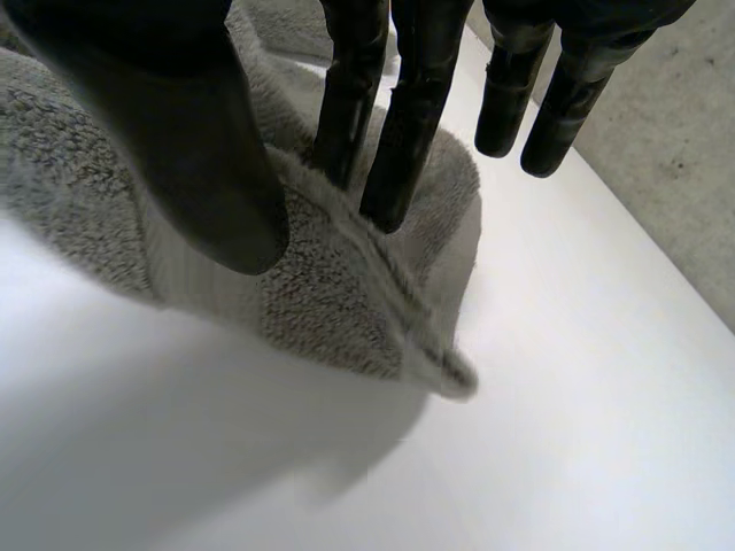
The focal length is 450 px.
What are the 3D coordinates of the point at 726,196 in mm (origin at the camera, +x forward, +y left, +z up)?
(528, -428, 88)

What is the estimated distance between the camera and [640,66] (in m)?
0.564

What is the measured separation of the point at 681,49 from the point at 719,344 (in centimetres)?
34.6

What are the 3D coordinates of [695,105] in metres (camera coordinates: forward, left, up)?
(0.533, -0.395, 0.199)

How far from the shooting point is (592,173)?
59.7cm

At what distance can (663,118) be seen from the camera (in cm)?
55.6

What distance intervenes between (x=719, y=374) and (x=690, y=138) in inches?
11.18

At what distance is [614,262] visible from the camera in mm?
473

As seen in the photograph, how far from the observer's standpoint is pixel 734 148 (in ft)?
1.692

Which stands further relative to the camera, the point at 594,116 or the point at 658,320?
the point at 594,116

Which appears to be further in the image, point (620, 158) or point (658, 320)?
point (620, 158)

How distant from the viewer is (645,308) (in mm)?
442

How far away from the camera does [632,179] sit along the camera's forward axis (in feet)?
1.937

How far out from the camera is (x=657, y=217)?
57.8 centimetres

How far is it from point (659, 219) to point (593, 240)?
6.83 inches

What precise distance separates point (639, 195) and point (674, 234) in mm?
65
